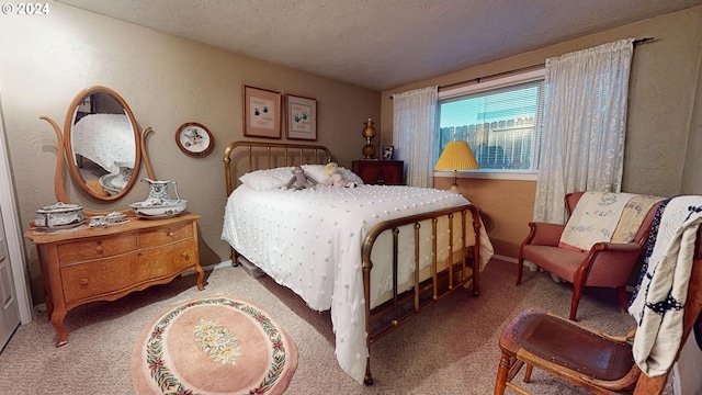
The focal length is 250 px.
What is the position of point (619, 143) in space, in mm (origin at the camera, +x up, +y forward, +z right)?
(490, 2293, 2420)

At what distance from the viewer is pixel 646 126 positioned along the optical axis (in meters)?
2.23

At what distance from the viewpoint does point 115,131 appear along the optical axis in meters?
2.24

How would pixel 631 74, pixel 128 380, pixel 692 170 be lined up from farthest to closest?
pixel 631 74 > pixel 692 170 > pixel 128 380

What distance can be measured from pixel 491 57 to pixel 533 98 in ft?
2.16

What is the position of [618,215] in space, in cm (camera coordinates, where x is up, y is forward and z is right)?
(-15, 213, 224)

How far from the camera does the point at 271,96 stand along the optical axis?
3109 millimetres

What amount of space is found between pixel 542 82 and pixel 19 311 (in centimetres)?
502

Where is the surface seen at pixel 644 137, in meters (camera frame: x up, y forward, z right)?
(0.53, 2.24, 2.59)

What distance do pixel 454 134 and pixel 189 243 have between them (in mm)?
3432

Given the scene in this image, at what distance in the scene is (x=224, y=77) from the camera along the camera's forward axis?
9.09 ft

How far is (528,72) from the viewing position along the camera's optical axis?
110 inches

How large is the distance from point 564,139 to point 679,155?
0.77 meters

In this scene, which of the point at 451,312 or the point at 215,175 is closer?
the point at 451,312

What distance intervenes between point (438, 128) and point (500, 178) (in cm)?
111

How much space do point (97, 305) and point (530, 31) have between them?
14.6 feet

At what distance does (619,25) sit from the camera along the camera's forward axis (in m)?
2.26

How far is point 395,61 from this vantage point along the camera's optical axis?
3021 mm

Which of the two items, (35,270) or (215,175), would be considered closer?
(35,270)

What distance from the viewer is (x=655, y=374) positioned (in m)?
0.72

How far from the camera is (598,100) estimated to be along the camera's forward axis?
238cm

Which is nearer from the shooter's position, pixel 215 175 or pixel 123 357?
pixel 123 357

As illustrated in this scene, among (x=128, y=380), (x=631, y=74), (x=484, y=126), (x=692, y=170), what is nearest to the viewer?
(x=128, y=380)
